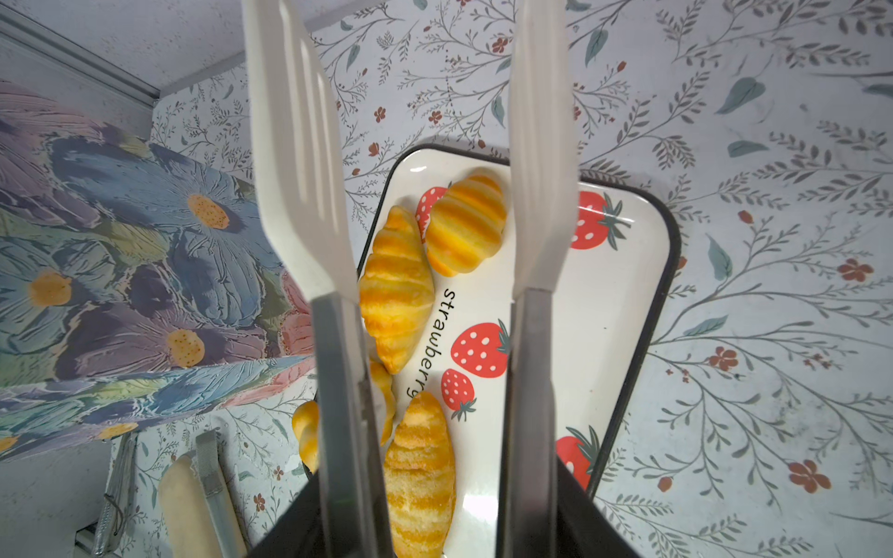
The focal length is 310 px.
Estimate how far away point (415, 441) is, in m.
0.264
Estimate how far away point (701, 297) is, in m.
0.230
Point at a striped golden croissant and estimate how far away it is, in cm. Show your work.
Location: (395, 282)
Opposite edges: (391, 208), (401, 368)
Span in pixels = sqrt((401 - 391)^2 + (368 - 208)^2) = 160 px
Real span ≈ 14.6 cm
Depth = focal length * real span / span in pixels = 310 * 14.6 / 160 = 28.3 cm
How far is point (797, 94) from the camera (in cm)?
22.2
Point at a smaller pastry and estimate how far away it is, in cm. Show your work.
Location: (463, 235)
Opposite edges: (456, 274), (475, 174)
Span in pixels = sqrt((475 - 456)^2 + (274 - 174)^2) = 102 px
Real span ≈ 8.5 cm
Depth = focal length * real span / span in pixels = 310 * 8.5 / 102 = 25.8 cm
